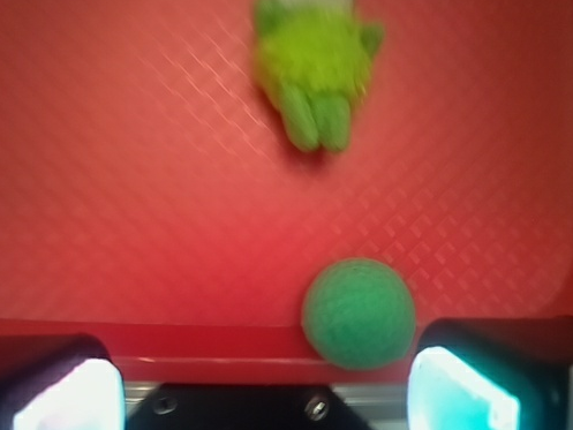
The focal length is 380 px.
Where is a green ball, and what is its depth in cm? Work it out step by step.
Pixel: (357, 310)
Opposite edges: (358, 258), (358, 369)
Size in the image = 369 − 258 = 111 px
True size ≈ 4.0 cm
Depth = focal length × true size / size in the image = 380 × 4.0 / 111 = 13.7 cm
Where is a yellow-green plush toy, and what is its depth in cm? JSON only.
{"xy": [314, 53], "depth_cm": 12.8}
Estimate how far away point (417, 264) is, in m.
0.164
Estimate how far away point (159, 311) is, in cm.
16.2
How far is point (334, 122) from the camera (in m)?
0.133
